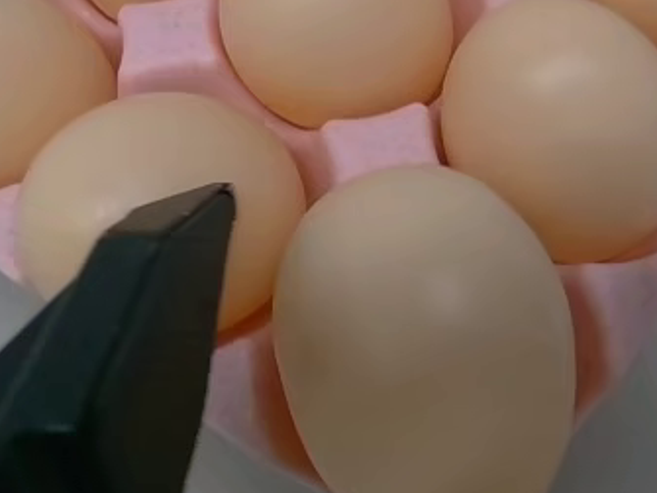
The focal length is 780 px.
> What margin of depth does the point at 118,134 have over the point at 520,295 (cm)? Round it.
Around 2 cm, I think.
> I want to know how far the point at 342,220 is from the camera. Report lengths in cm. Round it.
10 cm, roughly.
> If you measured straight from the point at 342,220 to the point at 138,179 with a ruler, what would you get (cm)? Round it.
Somewhere around 3 cm.
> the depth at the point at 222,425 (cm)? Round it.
Roughly 11 cm.
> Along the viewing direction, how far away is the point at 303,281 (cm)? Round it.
I'd estimate 10 cm.
